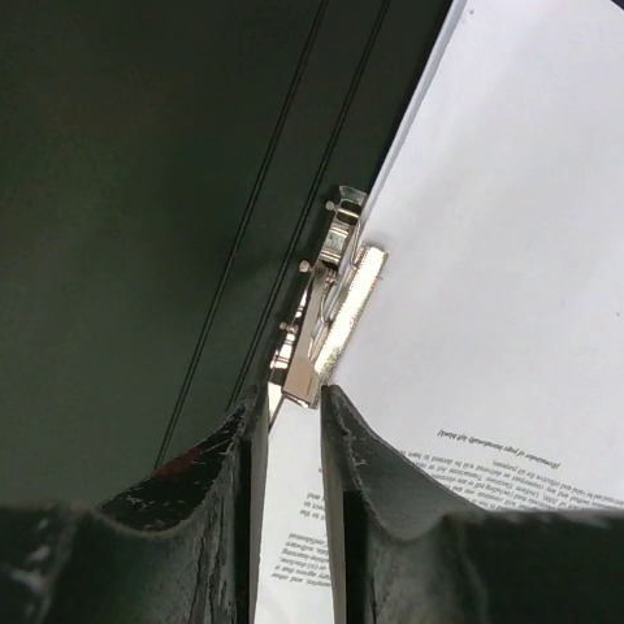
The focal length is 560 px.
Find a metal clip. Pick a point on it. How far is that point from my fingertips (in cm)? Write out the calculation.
Where the fingertips would meet: pixel (293, 393), depth ~ 14.9 cm
Metal clip: pixel (347, 265), depth ~ 21.4 cm
Forward = object depth - fingertip depth = 21.4 - 14.9 = 6.5 cm
Right of the fingertips ~ 1.9 cm
Down from the fingertips ~ -3.9 cm
Distance = sqrt(forward**2 + right**2 + down**2) = sqrt(6.5**2 + 1.9**2 + (-3.9)**2) = 7.8 cm
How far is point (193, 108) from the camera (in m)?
0.187
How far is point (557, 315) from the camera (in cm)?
24.2
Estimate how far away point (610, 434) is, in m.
0.274
